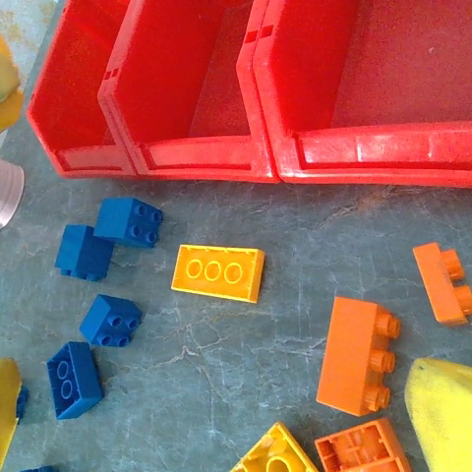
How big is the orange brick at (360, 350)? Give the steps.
Physical span ≈ 4.8 cm
Opposite edges: (350, 413), (369, 302)
Apparent span = √((369 - 350)² + (413 - 302)²) = 113 px
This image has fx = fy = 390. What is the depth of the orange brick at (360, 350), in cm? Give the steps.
Distance = focal length · physical span / apparent span = 390 · 4.8 / 113 = 16.6 cm
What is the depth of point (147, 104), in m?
0.279
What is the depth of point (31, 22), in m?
0.647
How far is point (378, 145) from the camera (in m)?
0.176
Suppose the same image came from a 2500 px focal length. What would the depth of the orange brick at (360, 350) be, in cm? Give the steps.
Distance = focal length · physical span / apparent span = 2500 · 4.8 / 113 = 106.2 cm
